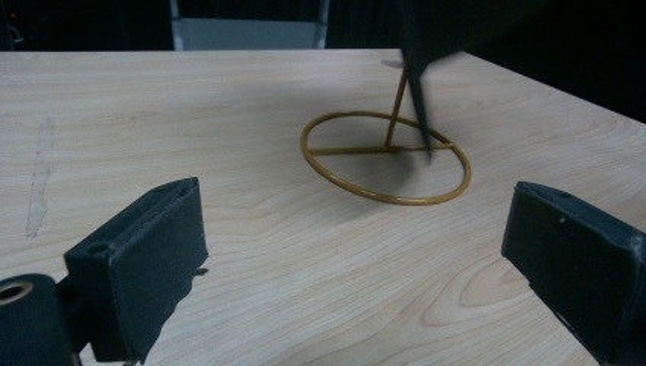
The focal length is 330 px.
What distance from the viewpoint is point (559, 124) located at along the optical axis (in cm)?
44.1

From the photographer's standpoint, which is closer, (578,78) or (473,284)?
(473,284)

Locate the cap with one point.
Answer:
[450,26]

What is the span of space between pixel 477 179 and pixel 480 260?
104 mm

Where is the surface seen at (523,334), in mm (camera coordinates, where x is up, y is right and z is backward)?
(-80, 106, -174)

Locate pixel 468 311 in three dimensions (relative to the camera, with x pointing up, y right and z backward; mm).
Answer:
(-71, 80, -181)

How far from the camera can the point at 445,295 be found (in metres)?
0.188

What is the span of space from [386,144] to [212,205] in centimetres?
17.4

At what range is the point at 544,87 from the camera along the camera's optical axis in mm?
581

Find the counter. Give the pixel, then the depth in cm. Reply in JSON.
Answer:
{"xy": [227, 115], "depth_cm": 33.2}

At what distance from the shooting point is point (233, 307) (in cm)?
16.5

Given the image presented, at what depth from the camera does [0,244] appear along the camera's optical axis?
0.177 meters

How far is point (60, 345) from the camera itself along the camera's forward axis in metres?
0.052

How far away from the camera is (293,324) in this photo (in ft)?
0.533

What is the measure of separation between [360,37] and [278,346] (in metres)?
2.500

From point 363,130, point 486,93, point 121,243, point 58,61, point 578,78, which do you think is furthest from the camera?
point 578,78

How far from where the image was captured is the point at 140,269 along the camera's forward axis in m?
0.065

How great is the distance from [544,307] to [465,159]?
0.516 ft

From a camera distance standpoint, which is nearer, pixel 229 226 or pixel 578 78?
pixel 229 226
